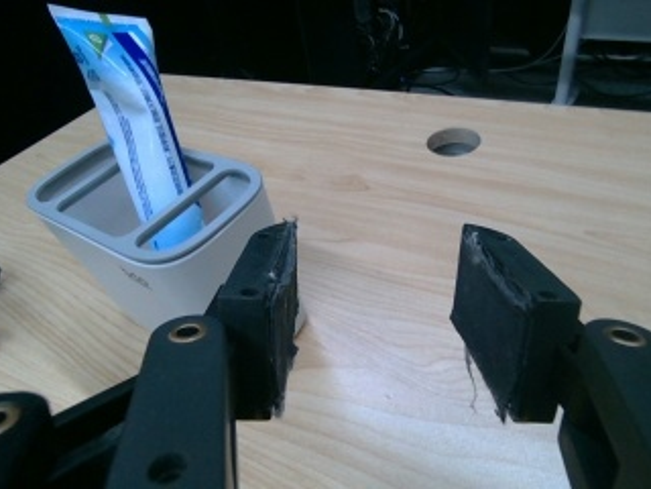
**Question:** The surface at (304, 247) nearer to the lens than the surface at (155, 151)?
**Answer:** No

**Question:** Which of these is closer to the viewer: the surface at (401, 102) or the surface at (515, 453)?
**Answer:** surface at (515, 453)

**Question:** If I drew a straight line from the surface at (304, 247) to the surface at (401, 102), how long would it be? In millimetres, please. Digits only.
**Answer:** 234

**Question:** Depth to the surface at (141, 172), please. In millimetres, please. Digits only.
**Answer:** 252

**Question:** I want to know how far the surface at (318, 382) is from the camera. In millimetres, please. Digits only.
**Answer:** 263

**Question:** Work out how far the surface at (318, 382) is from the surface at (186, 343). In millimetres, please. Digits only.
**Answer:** 207

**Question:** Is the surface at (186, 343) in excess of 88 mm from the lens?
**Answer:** No

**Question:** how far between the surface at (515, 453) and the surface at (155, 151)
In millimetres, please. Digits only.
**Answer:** 243

